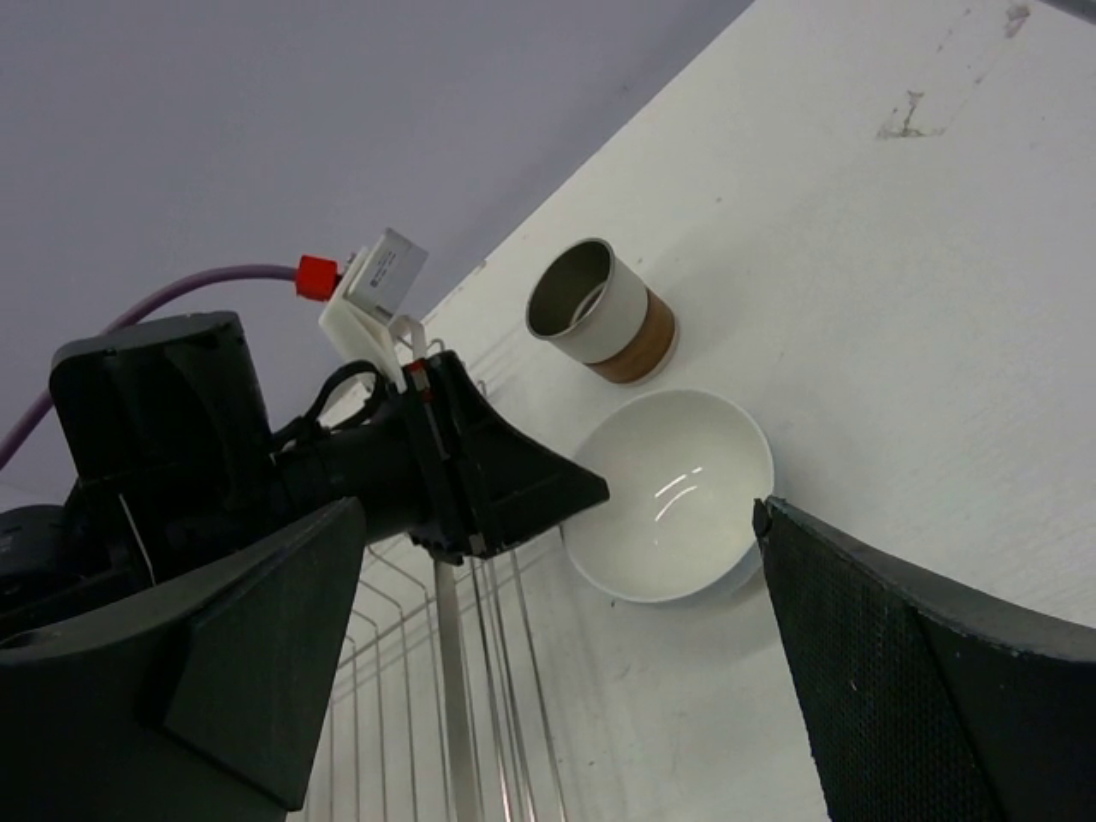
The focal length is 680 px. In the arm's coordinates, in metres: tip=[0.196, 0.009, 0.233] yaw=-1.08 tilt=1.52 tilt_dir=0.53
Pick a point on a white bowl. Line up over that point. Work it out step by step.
White bowl: at (682, 458)
Going straight down, the gripper lands at: (915, 691)
Offset right in the picture ≈ -0.078 m
Offset up in the picture ≈ 0.135 m
Picture right, in the arm's axes = (cos(yaw), sin(yaw)) = (cos(-1.08), sin(-1.08)) = (0.471, -0.882)
Picture up, in the arm's axes = (-sin(yaw), cos(yaw)) = (0.882, 0.471)
Move = offset right * picture right + offset up * picture up = -0.078 * (0.471, -0.882) + 0.135 * (0.882, 0.471) = (0.082, 0.132) m
New position = tip + move = (0.196, 0.009) + (0.082, 0.132) = (0.278, 0.141) m
Distance to move = sqrt(0.082^2 + 0.132^2) = 0.155 m
Already lined up (within 0.02 m)? 0.155 >= 0.02, so no
